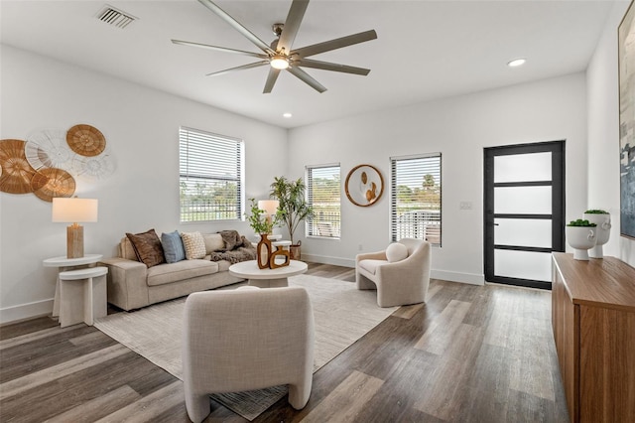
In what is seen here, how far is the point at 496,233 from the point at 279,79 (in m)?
3.94

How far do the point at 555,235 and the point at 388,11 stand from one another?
146 inches

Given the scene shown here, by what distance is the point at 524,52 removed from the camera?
338 centimetres

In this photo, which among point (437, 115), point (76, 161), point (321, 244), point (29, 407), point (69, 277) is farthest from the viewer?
point (321, 244)

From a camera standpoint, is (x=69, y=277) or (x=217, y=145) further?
(x=217, y=145)

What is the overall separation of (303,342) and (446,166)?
4.14 metres

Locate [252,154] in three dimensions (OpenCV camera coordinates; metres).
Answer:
(-1.30, -1.14, 6.01)

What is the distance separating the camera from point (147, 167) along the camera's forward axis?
441cm

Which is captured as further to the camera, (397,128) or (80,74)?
(397,128)

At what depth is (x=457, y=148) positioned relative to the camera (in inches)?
188

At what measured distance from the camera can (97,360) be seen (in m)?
2.41

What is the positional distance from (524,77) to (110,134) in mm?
5626

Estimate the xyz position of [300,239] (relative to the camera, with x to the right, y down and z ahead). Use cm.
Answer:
(-39, 63, 671)

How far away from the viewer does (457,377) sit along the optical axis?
83.9 inches

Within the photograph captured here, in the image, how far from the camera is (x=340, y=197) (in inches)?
242

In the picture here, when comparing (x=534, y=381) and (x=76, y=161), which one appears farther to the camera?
(x=76, y=161)

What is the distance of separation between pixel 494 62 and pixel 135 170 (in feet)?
16.1

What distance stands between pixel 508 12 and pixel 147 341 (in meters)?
4.41

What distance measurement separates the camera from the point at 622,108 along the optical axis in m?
2.21

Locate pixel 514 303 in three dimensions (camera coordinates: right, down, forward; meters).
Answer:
(2.43, 1.13, 3.69)

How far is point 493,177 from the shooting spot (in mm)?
4574

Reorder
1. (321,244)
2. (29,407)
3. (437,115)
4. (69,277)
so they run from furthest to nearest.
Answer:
1. (321,244)
2. (437,115)
3. (69,277)
4. (29,407)

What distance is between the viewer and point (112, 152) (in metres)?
4.02
